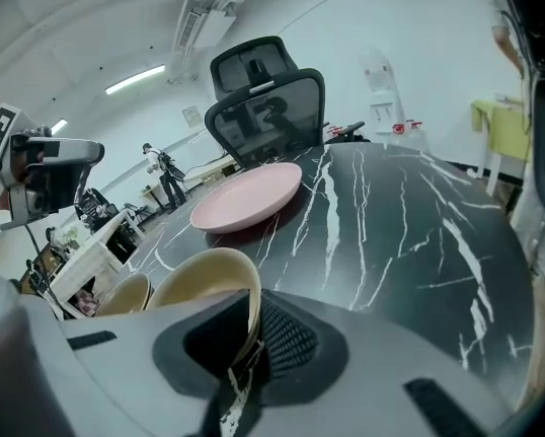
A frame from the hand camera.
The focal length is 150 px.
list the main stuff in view Pink plate, cream bowls, dark marbled table, mesh-back chair, gripper
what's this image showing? A gripper's-eye view of a dark, white-veined tabletop with dishes on it, in a white-walled room with office chairs and equipment in the background.
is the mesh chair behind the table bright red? No, it's black.
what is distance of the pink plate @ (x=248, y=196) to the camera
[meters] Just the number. 0.34
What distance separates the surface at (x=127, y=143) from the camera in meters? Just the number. 2.73
